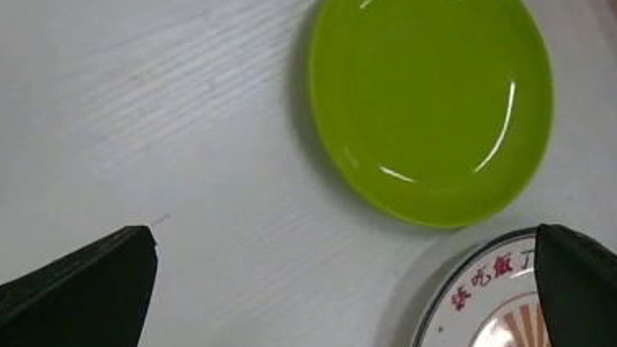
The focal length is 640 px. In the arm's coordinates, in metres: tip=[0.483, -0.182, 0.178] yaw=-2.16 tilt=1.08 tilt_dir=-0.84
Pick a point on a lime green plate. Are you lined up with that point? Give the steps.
Lime green plate: at (431, 79)
Spot straight below the gripper: (207, 247)
Offset right in the picture ≈ 0.116 m
Offset up in the picture ≈ 0.091 m
Picture right, in the arm's axes = (cos(yaw), sin(yaw)) = (cos(-2.16), sin(-2.16)) = (-0.556, -0.831)
Picture up, in the arm's axes = (-sin(yaw), cos(yaw)) = (0.831, -0.556)
Move = offset right * picture right + offset up * picture up = 0.116 * (-0.556, -0.831) + 0.091 * (0.831, -0.556) = (0.011, -0.147) m
New position = tip + move = (0.483, -0.182) + (0.011, -0.147) = (0.494, -0.329) m
Distance to move = sqrt(0.011^2 + (-0.147)^2) = 0.147 m
Lined up (within 0.02 m)? 0.147 >= 0.02, so no
